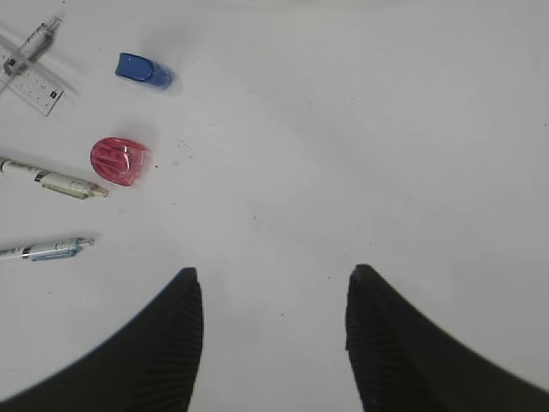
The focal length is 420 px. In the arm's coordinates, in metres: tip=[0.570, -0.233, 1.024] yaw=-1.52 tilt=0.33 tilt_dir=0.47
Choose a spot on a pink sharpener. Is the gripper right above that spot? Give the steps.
Pink sharpener: pixel (120, 160)
Where the gripper would land: (305, 185)
Offset right in the image: about -0.153 m
Offset up in the image: about 0.021 m
Image right, in the arm's axes = (cos(yaw), sin(yaw)) = (cos(-1.52), sin(-1.52)) = (0.051, -0.999)
Image up, in the arm's axes = (-sin(yaw), cos(yaw)) = (0.999, 0.051)
Move = offset right * image right + offset up * image up = -0.153 * (0.051, -0.999) + 0.021 * (0.999, 0.051) = (0.013, 0.154) m
New position = tip + move = (0.570, -0.233) + (0.013, 0.154) = (0.583, -0.079) m
Distance to move = sqrt(0.013^2 + 0.154^2) = 0.155 m
Lined up (within 0.02 m)? 0.155 >= 0.02, so no
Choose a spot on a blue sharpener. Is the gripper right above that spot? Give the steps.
Blue sharpener: pixel (144, 70)
Where the gripper would land: (305, 185)
Offset right in the image: about -0.123 m
Offset up in the image: about 0.090 m
Image right, in the arm's axes = (cos(yaw), sin(yaw)) = (cos(-1.52), sin(-1.52)) = (0.051, -0.999)
Image up, in the arm's axes = (-sin(yaw), cos(yaw)) = (0.999, 0.051)
Move = offset right * image right + offset up * image up = -0.123 * (0.051, -0.999) + 0.090 * (0.999, 0.051) = (0.084, 0.127) m
New position = tip + move = (0.570, -0.233) + (0.084, 0.127) = (0.654, -0.106) m
Distance to move = sqrt(0.084^2 + 0.127^2) = 0.152 m
Lined up (within 0.02 m)? 0.152 >= 0.02, so no
